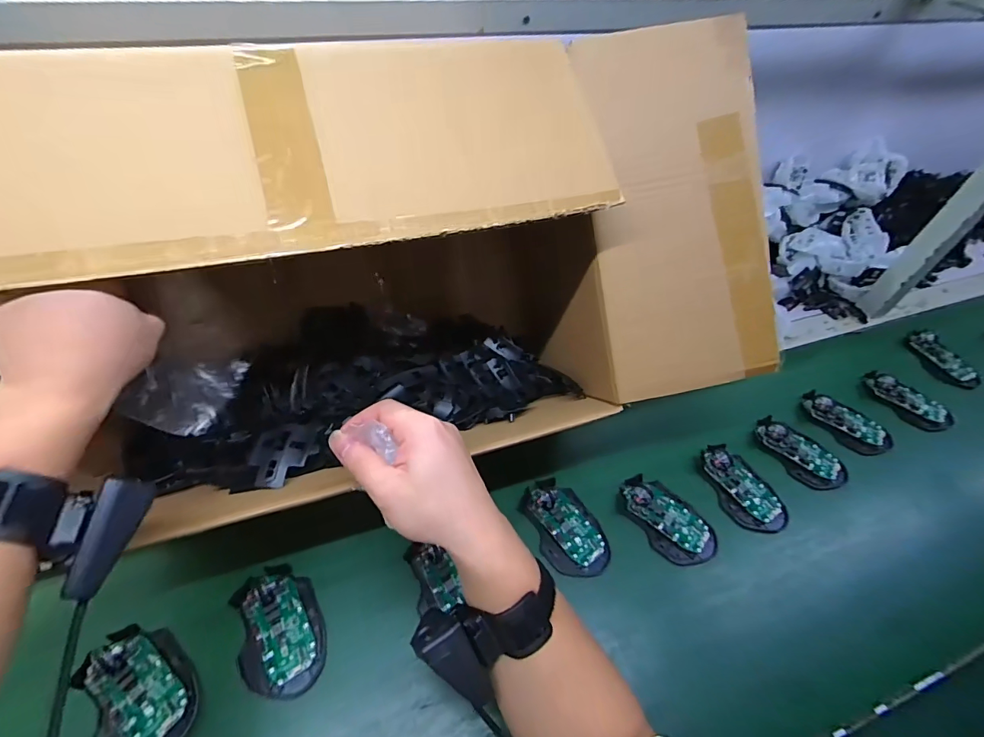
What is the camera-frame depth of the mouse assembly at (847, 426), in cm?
63.4
